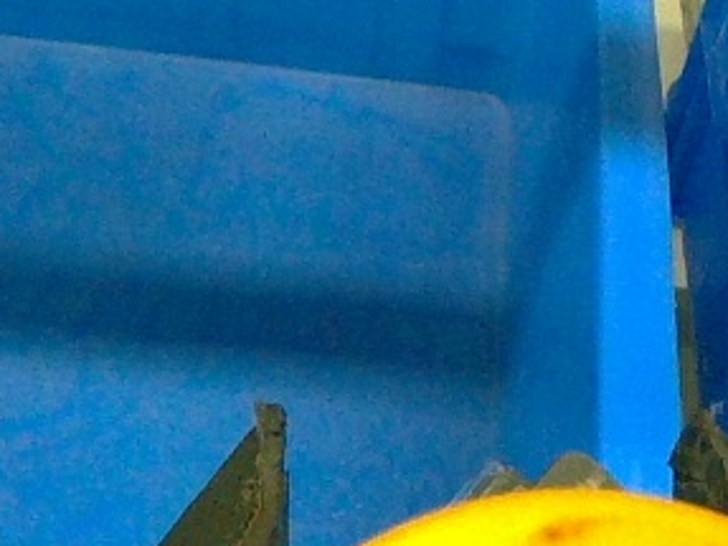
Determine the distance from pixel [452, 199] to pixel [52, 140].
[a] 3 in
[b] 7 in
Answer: [b]
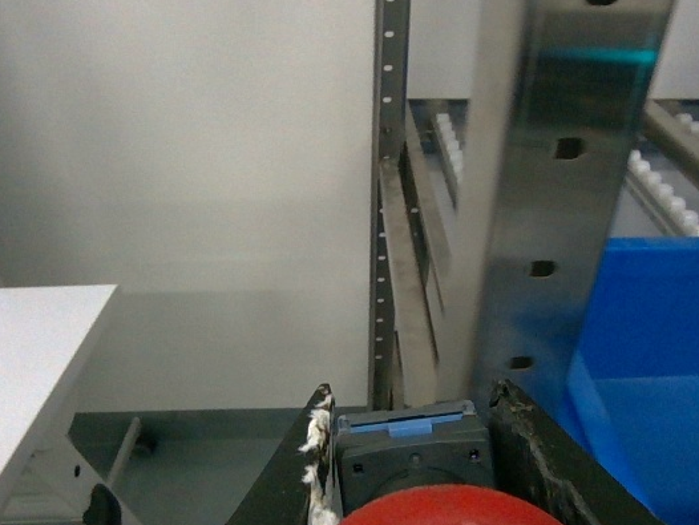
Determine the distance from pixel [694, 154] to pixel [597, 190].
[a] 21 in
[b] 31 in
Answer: [b]
